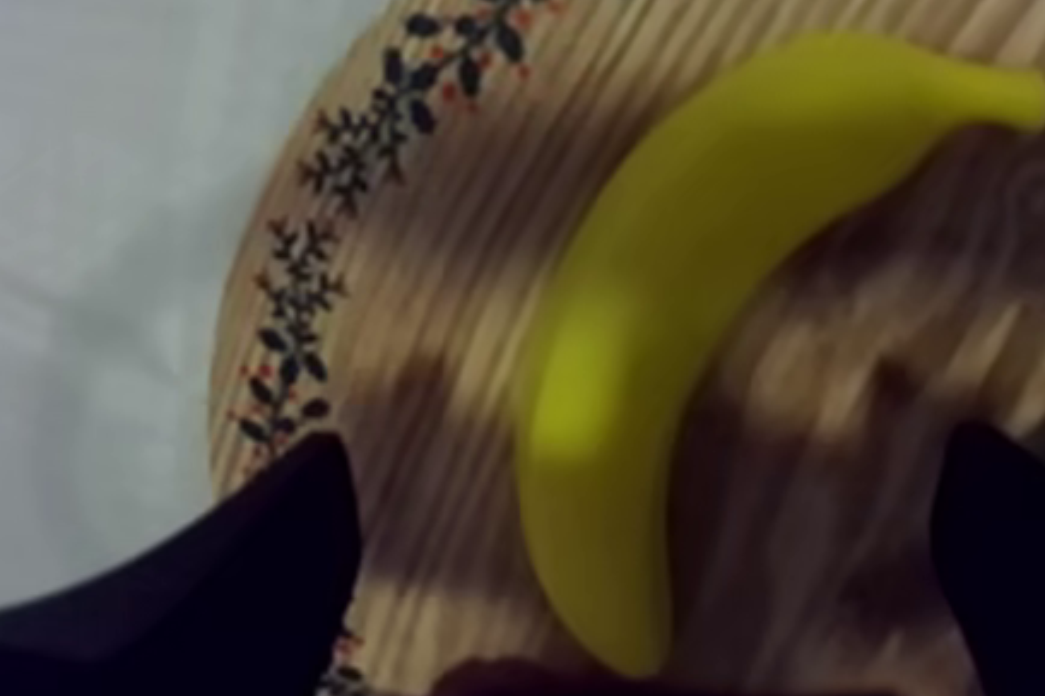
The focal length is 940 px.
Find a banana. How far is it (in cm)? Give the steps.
Position in the image: (721, 285)
Opposite edges: (533, 565), (905, 44)
Size in the image = √((905 - 533)² + (565 - 44)²) = 640 px
Real size ≈ 12.9 cm
Distance = focal length · real size / size in the image = 940 · 12.9 / 640 = 18.9 cm
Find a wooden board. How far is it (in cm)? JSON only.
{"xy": [429, 42], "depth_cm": 19.5}
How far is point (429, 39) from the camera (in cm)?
19.5
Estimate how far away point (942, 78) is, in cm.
17.1
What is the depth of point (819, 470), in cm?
20.5
